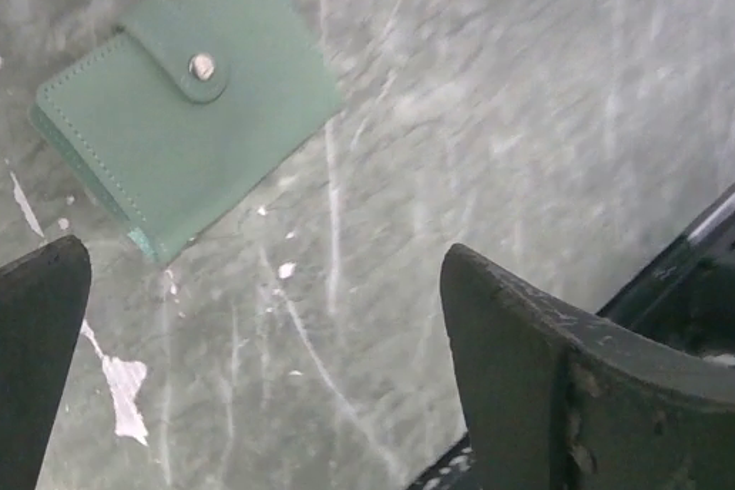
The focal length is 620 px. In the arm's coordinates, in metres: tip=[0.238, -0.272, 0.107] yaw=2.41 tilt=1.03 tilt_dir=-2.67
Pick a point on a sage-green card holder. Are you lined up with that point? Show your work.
Sage-green card holder: at (194, 100)
Spot straight below the gripper: (143, 233)
Gap right in the picture ≈ 0.019 m
Gap up in the picture ≈ 0.052 m
Picture right, in the arm's axes = (cos(yaw), sin(yaw)) = (cos(2.41), sin(2.41)) = (-0.744, 0.668)
Picture up, in the arm's axes = (-sin(yaw), cos(yaw)) = (-0.668, -0.744)
Move = gap right × picture right + gap up × picture up = 0.019 × (-0.744, 0.668) + 0.052 × (-0.668, -0.744) = (-0.049, -0.026) m
Target = tip + move = (0.238, -0.272) + (-0.049, -0.026) = (0.189, -0.298) m
Length of the move = √((-0.049)² + (-0.026)²) = 0.055 m
Lined up (within 0.02 m)? 0.055 ≥ 0.02, so no
